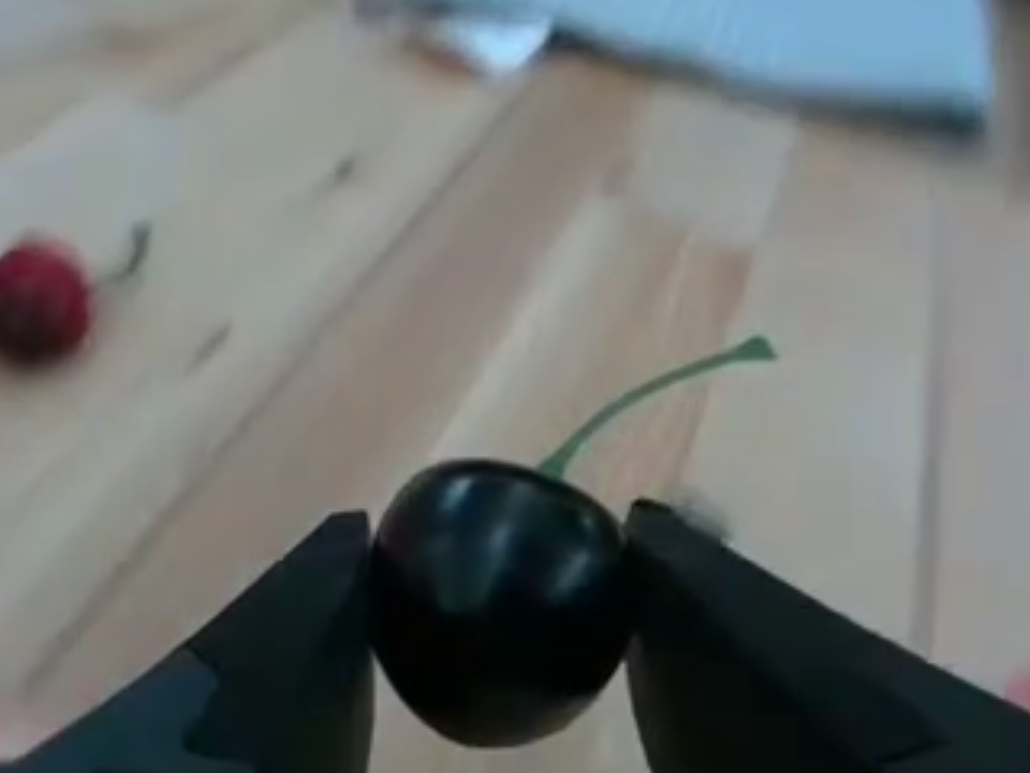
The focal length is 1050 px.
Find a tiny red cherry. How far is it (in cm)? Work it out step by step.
Location: (30, 301)
Edges: (1, 256), (67, 355)
Apparent size = √((67 - 1)² + (355 - 256)²) = 119 px
True size ≈ 2.2 cm
Depth = focal length × true size / apparent size = 1050 × 2.2 / 119 = 19.4 cm
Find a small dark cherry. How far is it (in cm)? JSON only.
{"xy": [490, 655], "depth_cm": 9.1}
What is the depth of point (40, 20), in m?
0.31
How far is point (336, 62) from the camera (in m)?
0.32
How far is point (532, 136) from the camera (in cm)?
29.5
